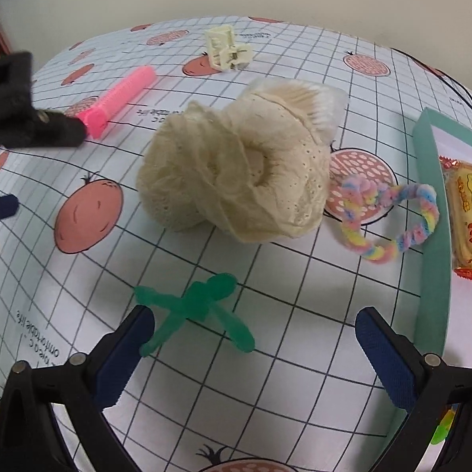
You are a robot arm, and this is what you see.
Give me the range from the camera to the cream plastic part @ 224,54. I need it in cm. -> 18.8cm
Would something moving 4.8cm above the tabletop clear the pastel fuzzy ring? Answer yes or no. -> yes
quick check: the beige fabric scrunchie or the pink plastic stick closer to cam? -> the beige fabric scrunchie
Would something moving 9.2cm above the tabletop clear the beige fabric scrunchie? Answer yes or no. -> yes
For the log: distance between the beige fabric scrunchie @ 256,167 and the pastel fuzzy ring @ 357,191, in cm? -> 5.7cm
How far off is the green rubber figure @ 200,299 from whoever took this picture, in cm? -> 11.6cm
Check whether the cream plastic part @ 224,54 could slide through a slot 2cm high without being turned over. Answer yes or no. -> no
